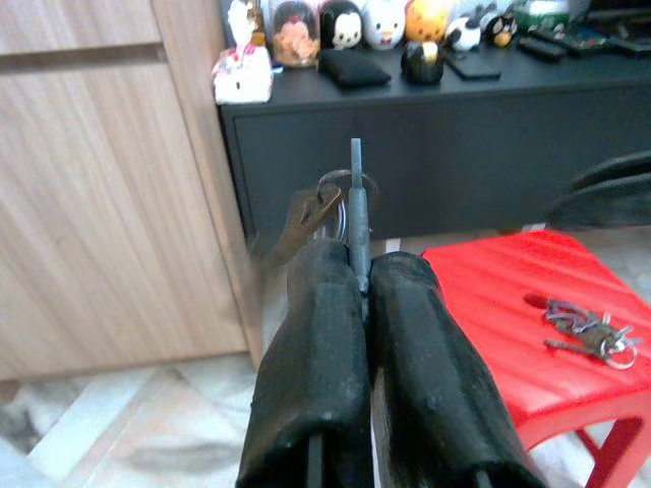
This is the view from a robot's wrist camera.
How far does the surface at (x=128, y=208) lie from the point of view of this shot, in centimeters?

63.6

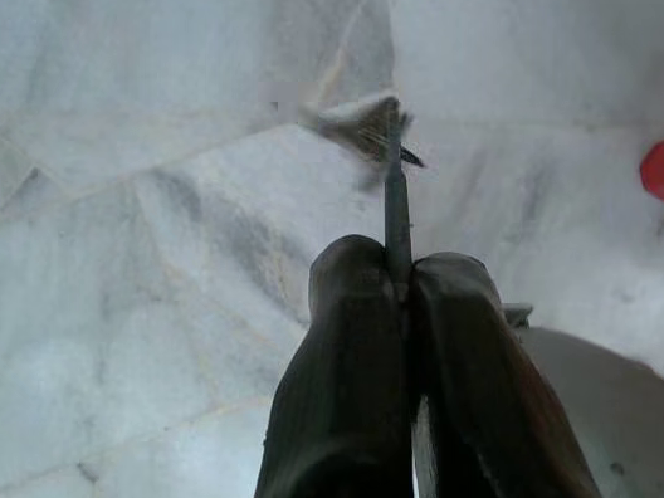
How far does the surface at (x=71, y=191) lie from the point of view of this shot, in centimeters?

68.3

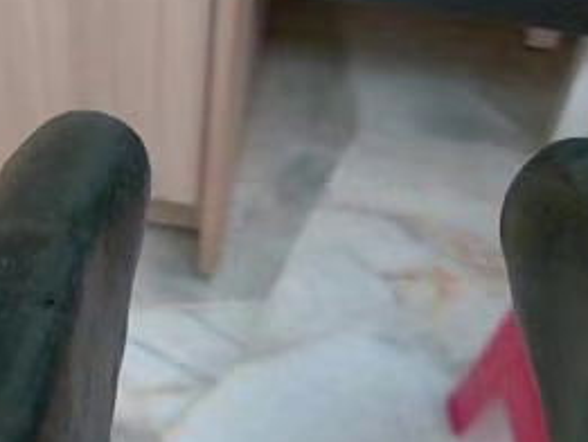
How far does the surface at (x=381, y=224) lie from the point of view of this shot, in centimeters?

96.4

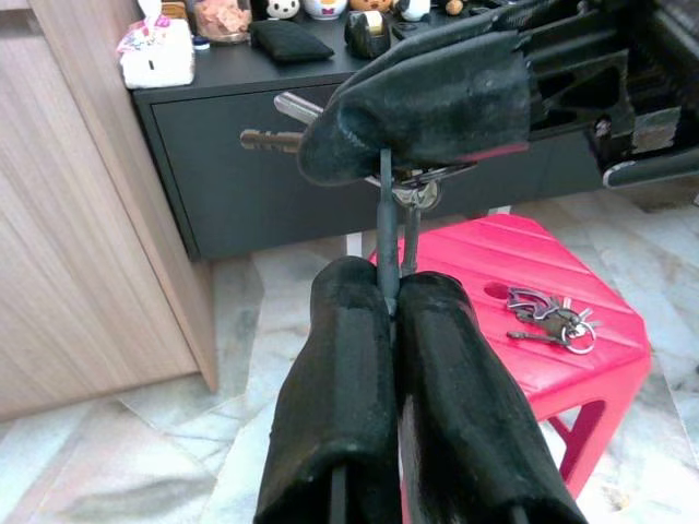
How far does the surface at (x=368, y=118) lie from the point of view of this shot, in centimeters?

10.7

